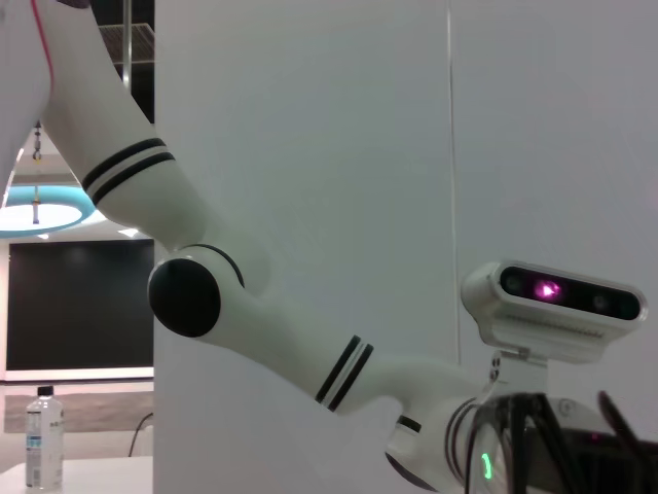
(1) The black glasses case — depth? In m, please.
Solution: no black glasses case in view
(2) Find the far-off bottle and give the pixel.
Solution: (38, 437)
